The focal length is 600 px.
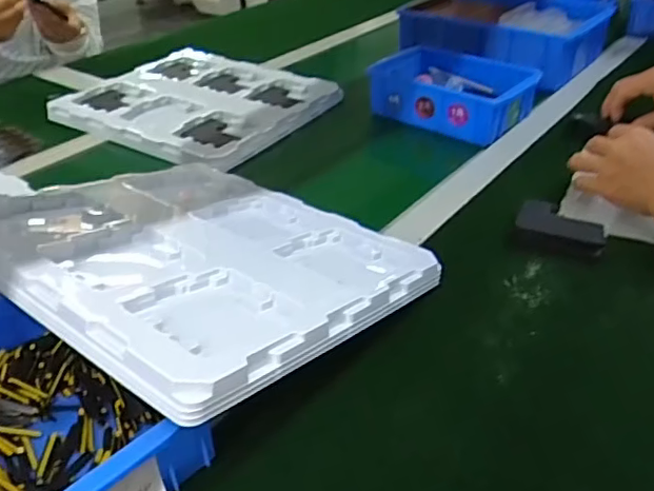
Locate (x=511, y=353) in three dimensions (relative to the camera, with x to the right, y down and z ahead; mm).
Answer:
(142, 83, 461)

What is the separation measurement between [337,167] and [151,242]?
0.537m

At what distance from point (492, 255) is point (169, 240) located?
299 millimetres

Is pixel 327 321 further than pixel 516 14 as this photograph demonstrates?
No

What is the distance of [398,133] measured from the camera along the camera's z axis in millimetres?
903

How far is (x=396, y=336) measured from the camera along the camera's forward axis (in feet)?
1.619

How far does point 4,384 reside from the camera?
0.430 m

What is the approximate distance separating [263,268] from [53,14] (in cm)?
84.2

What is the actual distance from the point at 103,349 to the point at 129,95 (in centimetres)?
64.7

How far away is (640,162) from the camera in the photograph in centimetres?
57.8

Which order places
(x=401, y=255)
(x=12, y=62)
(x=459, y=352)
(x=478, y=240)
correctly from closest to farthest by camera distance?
(x=459, y=352) → (x=401, y=255) → (x=478, y=240) → (x=12, y=62)

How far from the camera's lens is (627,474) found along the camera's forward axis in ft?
1.210

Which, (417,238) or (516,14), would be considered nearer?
(417,238)

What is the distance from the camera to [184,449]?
0.356 meters

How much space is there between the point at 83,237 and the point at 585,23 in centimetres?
88.9

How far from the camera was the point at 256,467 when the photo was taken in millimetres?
377

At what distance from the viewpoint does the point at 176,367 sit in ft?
1.086

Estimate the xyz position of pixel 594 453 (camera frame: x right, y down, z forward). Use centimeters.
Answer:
(16.8, 13.1, 37.8)

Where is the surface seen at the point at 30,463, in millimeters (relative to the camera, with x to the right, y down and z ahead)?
(-191, 140, 386)

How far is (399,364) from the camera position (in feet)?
1.524

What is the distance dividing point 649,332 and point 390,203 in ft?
1.722

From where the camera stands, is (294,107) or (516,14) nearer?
(294,107)

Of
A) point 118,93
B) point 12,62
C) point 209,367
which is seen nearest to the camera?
point 209,367
